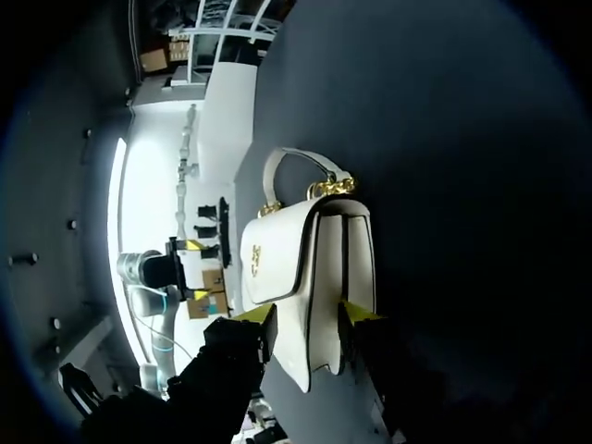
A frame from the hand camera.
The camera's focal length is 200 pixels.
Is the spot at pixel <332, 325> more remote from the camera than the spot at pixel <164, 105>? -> No.
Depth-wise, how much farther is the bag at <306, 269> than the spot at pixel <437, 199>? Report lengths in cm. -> 2.9 cm.
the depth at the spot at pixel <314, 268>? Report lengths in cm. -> 11.2 cm.
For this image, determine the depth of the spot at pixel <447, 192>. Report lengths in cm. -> 7.9 cm.
